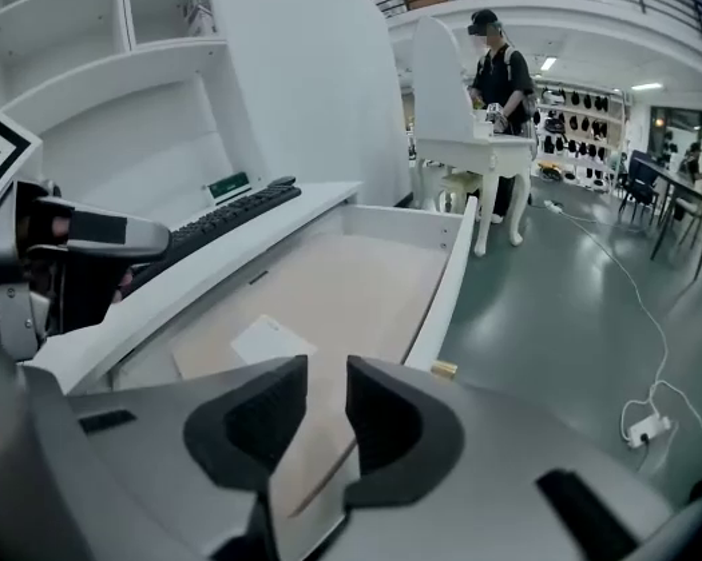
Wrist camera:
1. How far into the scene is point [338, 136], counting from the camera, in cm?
103.0
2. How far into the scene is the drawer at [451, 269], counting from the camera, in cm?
19.2
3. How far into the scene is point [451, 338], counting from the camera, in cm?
89.4
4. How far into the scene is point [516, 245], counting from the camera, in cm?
129.9
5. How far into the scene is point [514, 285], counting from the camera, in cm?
104.6
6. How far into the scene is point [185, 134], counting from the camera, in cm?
48.8
